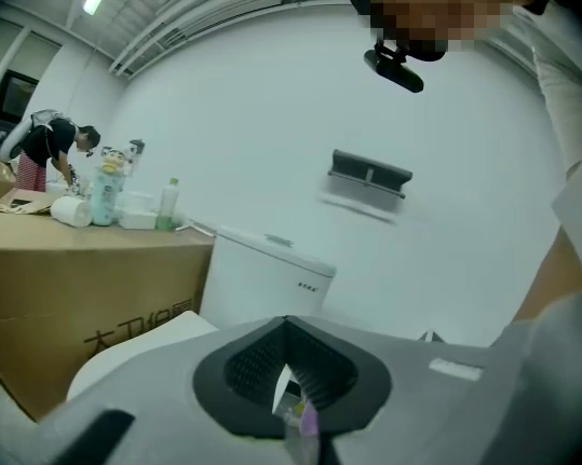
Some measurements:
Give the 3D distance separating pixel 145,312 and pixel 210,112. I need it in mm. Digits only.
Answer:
1118
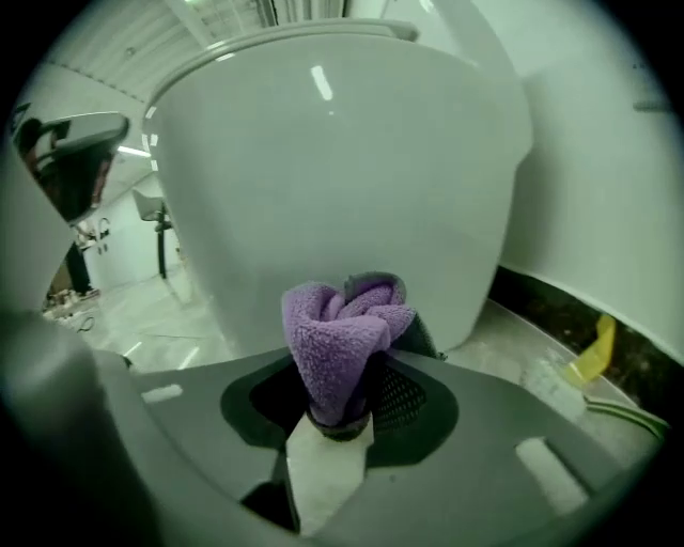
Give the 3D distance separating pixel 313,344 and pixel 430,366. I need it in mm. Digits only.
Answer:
53
